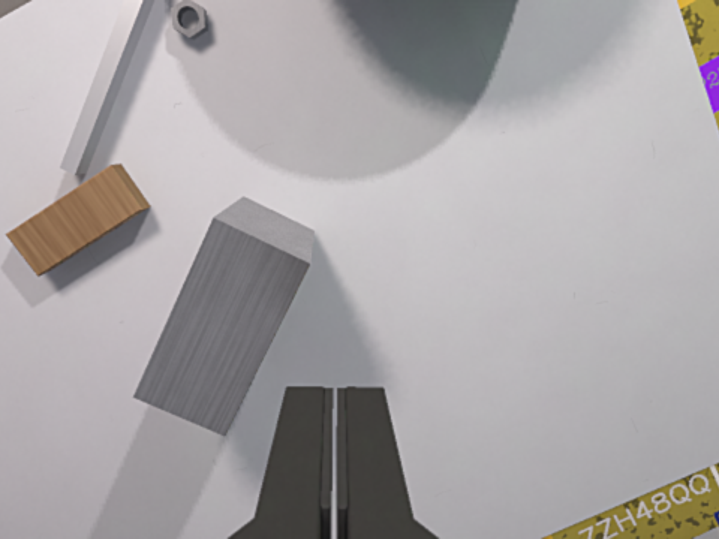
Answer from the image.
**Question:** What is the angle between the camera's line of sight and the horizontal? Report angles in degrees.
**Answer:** 76

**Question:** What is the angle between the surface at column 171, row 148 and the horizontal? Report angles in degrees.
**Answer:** 0

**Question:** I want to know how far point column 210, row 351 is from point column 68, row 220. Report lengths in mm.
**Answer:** 119

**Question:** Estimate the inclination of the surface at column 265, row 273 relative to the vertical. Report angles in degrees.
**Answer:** 90

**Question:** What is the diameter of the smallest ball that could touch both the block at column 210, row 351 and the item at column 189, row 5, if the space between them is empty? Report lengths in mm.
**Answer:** 84

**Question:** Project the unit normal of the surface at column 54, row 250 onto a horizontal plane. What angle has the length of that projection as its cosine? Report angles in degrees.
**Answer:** 90

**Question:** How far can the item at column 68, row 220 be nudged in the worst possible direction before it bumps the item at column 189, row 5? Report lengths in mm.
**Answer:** 76

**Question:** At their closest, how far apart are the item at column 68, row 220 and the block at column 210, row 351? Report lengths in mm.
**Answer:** 43

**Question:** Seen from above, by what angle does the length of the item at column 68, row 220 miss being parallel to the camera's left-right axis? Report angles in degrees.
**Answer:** 31

